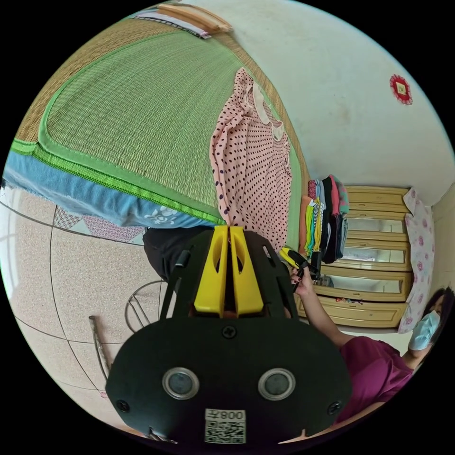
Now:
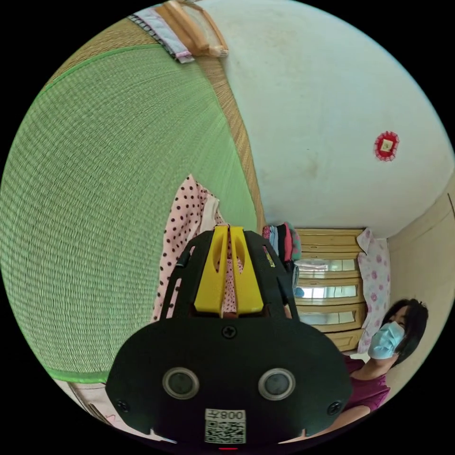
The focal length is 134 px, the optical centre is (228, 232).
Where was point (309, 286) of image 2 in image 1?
[358, 247]
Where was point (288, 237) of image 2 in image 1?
[334, 190]
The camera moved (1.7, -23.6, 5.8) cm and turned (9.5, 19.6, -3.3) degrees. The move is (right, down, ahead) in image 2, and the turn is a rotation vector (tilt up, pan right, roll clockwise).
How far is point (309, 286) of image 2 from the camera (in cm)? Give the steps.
In image 1: (358, 247)
Lens distortion: too large to triangulate
Estimated depth: about 156.2 cm
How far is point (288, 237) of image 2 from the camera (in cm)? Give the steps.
In image 1: (334, 190)
Lens distortion: too large to triangulate
Estimated depth: about 141.4 cm
